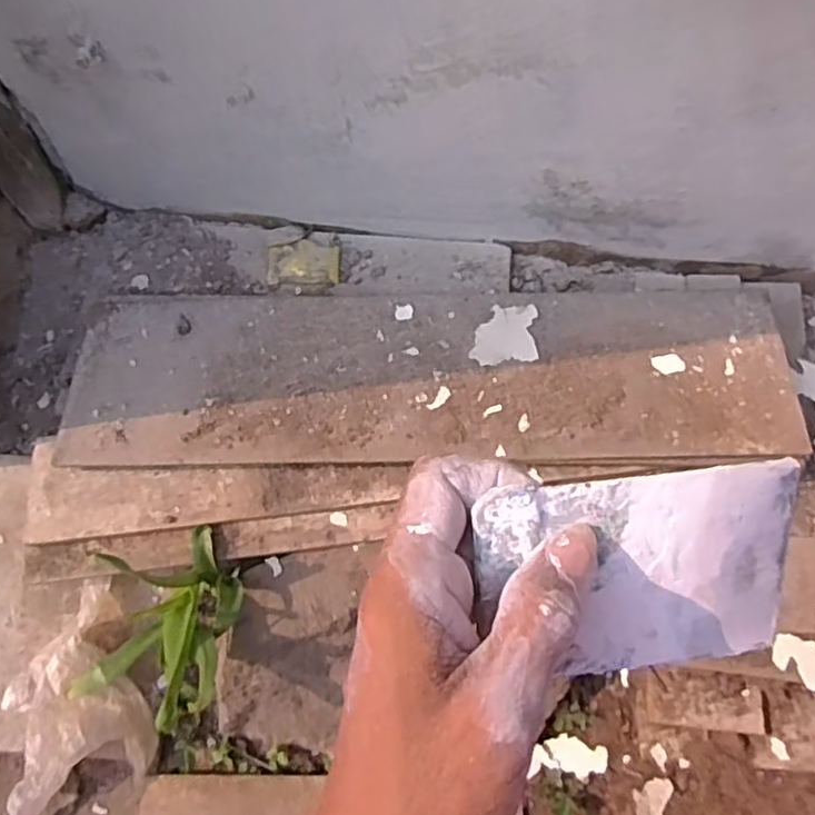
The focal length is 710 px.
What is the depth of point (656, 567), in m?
0.23
